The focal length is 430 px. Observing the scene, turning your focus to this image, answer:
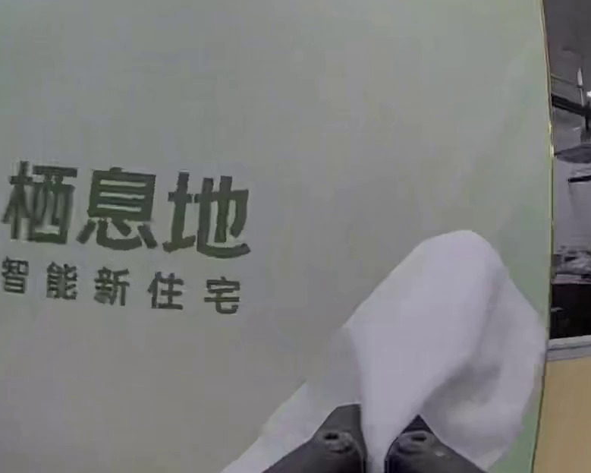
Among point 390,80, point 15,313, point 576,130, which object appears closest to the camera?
point 15,313

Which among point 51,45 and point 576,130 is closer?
point 51,45

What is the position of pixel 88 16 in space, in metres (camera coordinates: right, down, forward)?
(-0.286, -0.283, 0.490)

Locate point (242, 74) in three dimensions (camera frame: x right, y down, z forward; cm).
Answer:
(-7.0, -19.8, 50.7)

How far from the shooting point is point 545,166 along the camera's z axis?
54.3 cm

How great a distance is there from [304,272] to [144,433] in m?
0.273

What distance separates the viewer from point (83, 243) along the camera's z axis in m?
0.473

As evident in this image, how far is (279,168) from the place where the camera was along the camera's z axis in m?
0.506

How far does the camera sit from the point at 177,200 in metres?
0.490

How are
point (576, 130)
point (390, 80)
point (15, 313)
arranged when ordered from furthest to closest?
point (576, 130) > point (390, 80) > point (15, 313)

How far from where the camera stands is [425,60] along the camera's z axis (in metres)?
0.534

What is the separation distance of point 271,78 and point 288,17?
0.306 ft

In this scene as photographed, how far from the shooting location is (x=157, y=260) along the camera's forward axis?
1.583ft

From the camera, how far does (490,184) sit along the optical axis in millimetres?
532

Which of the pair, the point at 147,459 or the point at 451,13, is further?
the point at 451,13

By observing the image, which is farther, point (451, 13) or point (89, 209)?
point (451, 13)

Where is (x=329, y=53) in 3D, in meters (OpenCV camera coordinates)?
(0.038, -0.234, 0.521)

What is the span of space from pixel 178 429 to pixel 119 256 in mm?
209

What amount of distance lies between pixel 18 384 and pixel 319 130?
0.486m

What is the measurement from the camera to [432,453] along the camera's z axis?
0.082 m

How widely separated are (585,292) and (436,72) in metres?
2.497

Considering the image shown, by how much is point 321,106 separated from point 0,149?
1.359 ft

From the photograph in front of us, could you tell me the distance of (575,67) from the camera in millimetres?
5207
